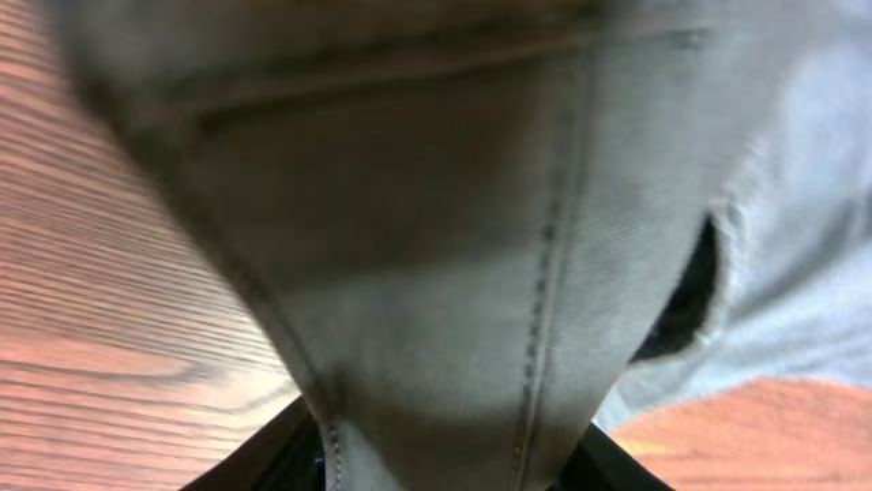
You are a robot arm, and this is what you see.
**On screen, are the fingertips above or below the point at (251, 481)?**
above

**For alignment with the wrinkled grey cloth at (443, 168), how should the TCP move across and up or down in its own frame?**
0.3 cm to the right; 3.0 cm up

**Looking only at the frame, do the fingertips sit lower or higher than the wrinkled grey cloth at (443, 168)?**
lower

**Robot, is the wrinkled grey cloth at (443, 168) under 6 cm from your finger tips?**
no

